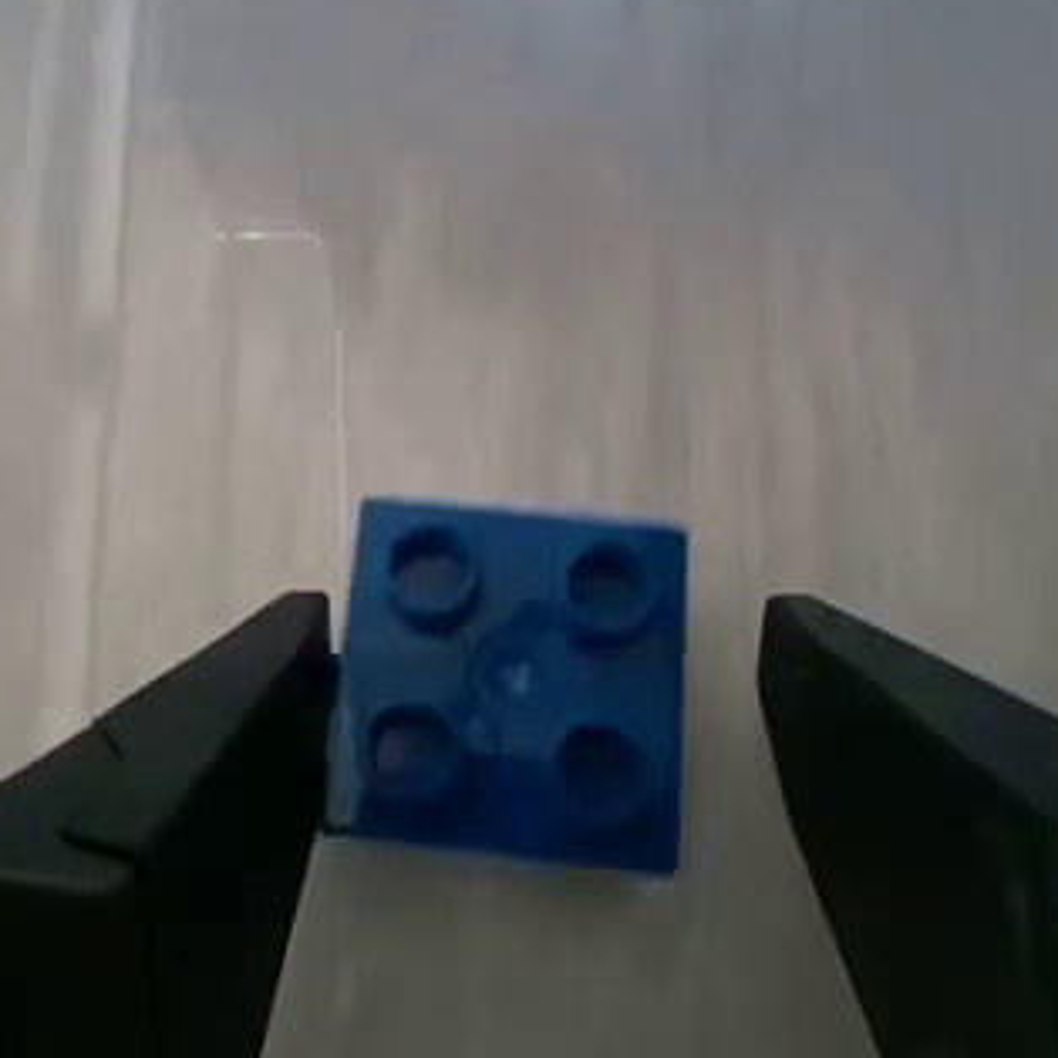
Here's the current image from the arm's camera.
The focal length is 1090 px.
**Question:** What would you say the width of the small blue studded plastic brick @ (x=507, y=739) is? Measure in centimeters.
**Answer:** 3.0 centimeters

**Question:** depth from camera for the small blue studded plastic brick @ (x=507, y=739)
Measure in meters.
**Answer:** 0.095 meters

